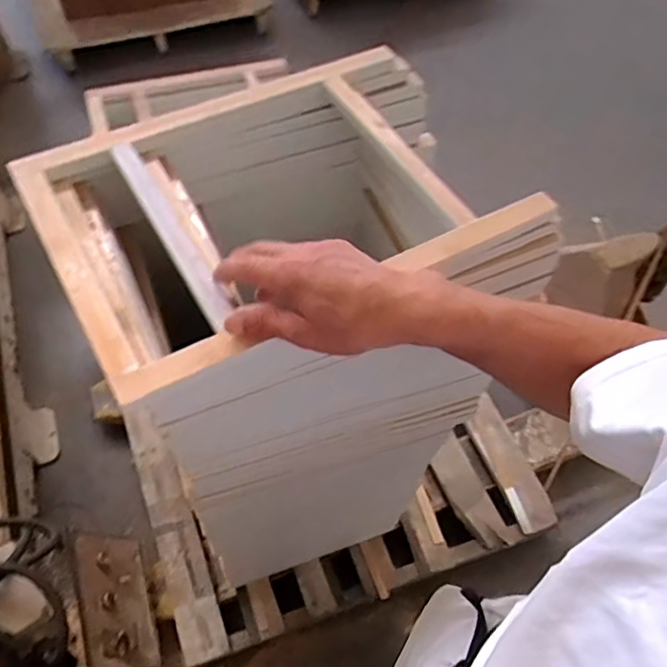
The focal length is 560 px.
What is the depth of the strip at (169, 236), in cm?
46.9
